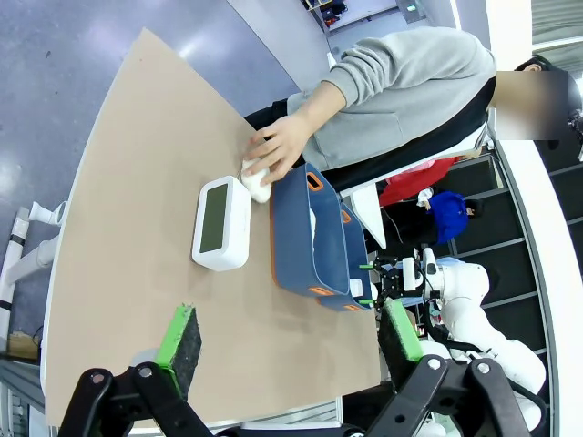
Operator: How far would I have to move to get from the point at (538, 309) to the point at (125, 314) in a straight line? (Unit: cm) Just the number.
Robot: 479.8
Operator: What depth does the camera see the point at (234, 317) at? (Unit: cm) Just the number.
Robot: 51.8
Operator: What's the 3D distance the point at (459, 373) to the point at (511, 171)? (Unit: cm) Just the number.
Robot: 526.8
Operator: Please determine whether the point at (125, 314) is closer to the camera than the point at (538, 309). Reply YES or NO.
Robot: YES
Operator: Could you figure out which of the point at (280, 377) and the point at (511, 171) is farther away?
Robot: point at (511, 171)
